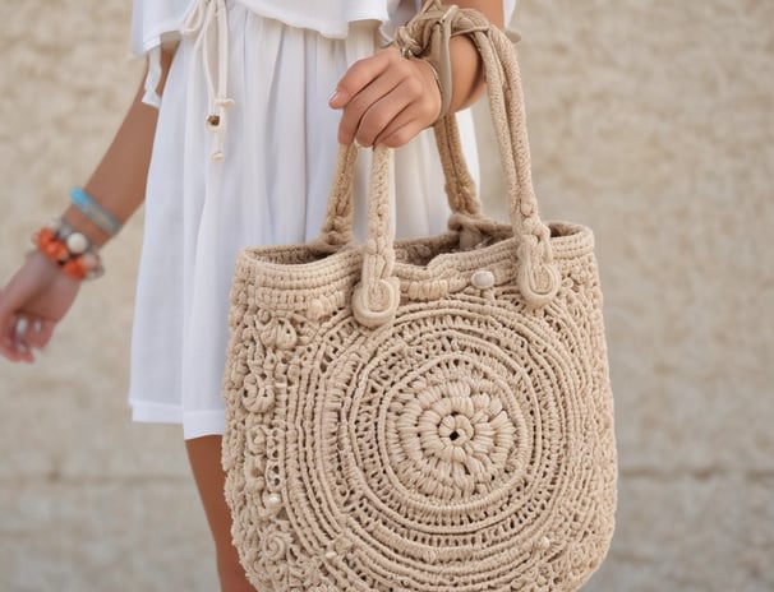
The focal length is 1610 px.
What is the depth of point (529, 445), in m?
1.27
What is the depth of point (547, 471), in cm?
128.0
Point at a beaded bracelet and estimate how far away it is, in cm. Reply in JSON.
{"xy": [69, 250], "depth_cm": 155.3}
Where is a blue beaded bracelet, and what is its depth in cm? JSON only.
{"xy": [95, 212], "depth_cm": 154.2}
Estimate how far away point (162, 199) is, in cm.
139.5
